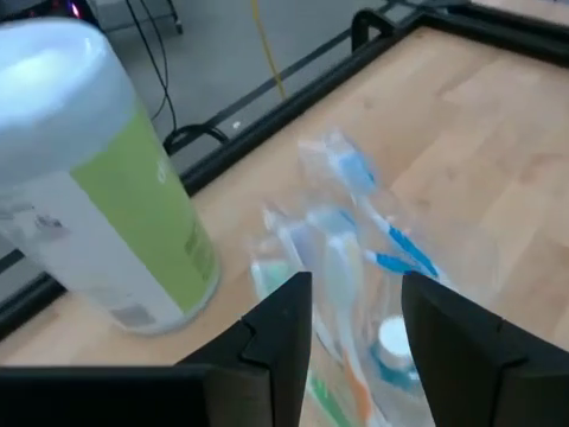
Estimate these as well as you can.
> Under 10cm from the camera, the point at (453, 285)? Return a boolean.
false
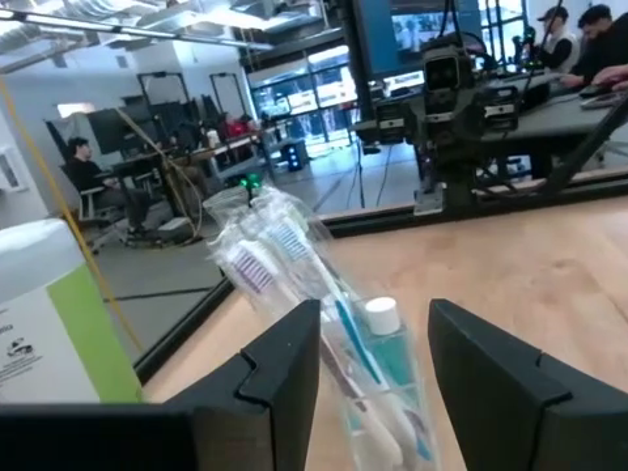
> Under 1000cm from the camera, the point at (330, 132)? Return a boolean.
true
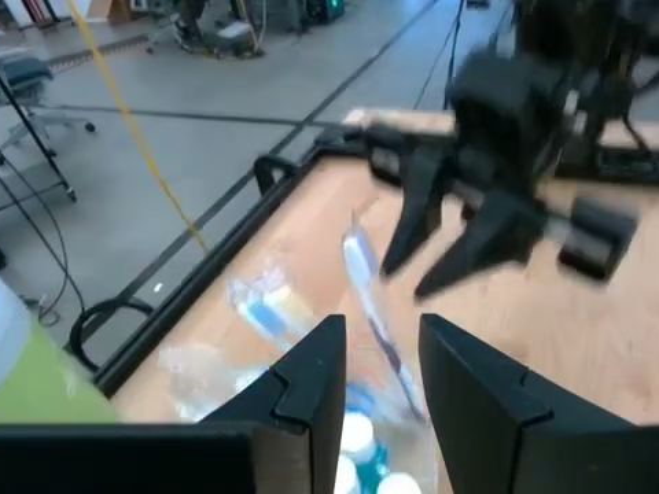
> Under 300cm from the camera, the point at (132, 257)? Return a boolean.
true
